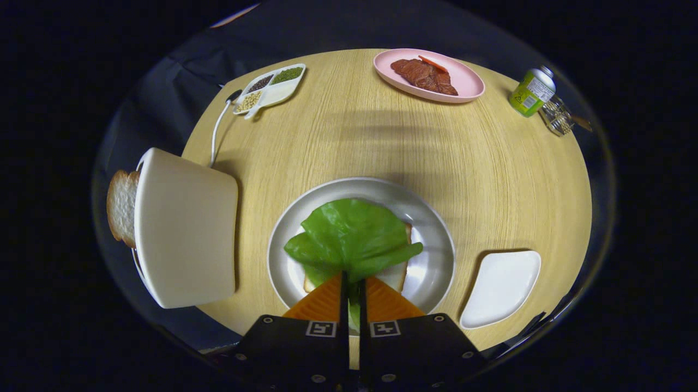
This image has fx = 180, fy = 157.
The round grey plate at column 431, row 228 and the point at column 268, row 121: which of them is farther from the lens?
=> The point at column 268, row 121
I want to know how far the point at column 253, row 208 is from the camera. Use cm.
=> About 23.3 centimetres
Which has more distance from the camera: the point at column 408, row 111 or the point at column 340, row 294?
=> The point at column 408, row 111
